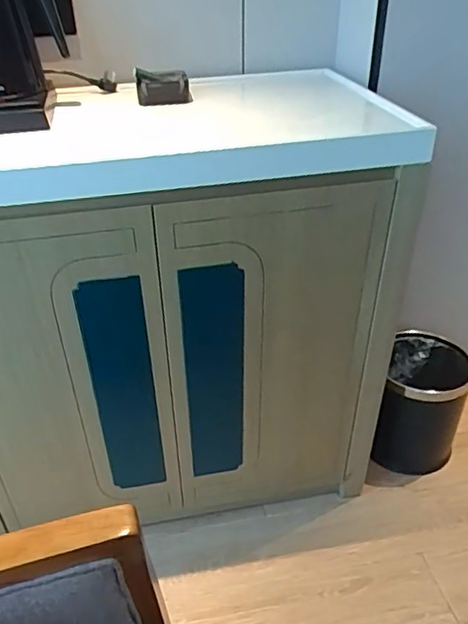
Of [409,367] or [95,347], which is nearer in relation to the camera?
[95,347]

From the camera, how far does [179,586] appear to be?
1.067 metres

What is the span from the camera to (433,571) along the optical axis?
1.107m

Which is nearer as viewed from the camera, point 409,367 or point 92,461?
point 92,461

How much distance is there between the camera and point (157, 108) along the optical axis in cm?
92.8

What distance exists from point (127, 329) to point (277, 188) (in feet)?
1.088

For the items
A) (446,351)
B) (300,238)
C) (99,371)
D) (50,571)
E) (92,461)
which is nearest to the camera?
(50,571)

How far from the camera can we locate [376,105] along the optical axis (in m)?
0.926

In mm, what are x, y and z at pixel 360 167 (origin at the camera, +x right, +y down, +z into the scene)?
(182, -207, 786)

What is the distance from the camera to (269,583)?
1.078 m

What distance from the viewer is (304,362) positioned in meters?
0.981

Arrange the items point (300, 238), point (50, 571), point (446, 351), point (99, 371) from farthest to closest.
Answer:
point (446, 351), point (99, 371), point (300, 238), point (50, 571)

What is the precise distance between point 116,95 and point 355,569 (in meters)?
1.044

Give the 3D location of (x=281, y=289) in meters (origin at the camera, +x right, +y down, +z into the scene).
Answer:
(0.077, -0.036, 0.882)

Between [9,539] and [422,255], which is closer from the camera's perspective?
[9,539]

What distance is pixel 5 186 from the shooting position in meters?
0.686

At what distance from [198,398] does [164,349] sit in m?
0.144

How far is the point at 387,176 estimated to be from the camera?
80.6cm

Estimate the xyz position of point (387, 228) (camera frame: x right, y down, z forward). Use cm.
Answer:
(24.3, -13.3, 86.7)

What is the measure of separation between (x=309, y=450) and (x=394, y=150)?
593 millimetres

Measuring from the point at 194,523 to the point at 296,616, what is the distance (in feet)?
0.945

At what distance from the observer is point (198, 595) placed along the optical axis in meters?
1.048

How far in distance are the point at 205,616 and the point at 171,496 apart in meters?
0.233
